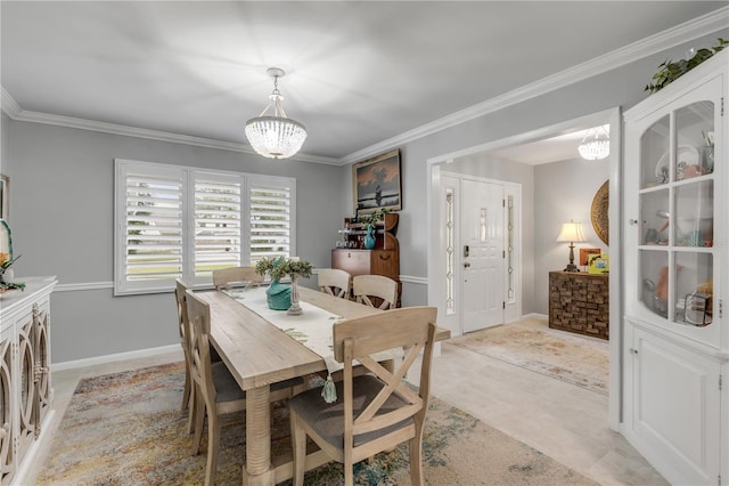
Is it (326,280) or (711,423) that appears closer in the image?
(711,423)

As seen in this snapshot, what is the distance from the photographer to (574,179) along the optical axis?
5102mm

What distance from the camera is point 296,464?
63.1 inches

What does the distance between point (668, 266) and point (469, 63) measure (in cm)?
179

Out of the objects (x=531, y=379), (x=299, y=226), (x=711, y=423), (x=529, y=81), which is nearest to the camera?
(x=711, y=423)

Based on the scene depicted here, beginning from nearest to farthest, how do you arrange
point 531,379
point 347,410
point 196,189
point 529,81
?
point 347,410, point 529,81, point 531,379, point 196,189

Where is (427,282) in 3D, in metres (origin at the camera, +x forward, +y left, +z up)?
(3.79, -0.72, -0.45)

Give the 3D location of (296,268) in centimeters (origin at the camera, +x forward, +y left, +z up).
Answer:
(228, 46, -18)

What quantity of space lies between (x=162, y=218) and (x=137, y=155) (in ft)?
2.47

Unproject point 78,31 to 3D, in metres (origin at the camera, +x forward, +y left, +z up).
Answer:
(2.00, 1.73, 1.27)

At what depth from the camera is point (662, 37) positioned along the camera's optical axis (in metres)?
2.04

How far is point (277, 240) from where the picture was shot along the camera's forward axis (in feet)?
15.4

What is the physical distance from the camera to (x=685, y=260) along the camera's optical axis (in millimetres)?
1775

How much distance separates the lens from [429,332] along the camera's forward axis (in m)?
1.49

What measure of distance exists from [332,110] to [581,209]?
410 centimetres

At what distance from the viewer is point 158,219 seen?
3.86 meters

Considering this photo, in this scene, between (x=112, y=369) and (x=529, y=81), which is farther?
(x=112, y=369)

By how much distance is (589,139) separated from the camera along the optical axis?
4109 millimetres

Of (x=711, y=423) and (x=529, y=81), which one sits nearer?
(x=711, y=423)

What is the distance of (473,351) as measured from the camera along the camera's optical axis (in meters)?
3.93

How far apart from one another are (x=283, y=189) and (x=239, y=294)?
216 centimetres

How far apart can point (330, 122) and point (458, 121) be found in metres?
1.34

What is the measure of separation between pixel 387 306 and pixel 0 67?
3.31 meters
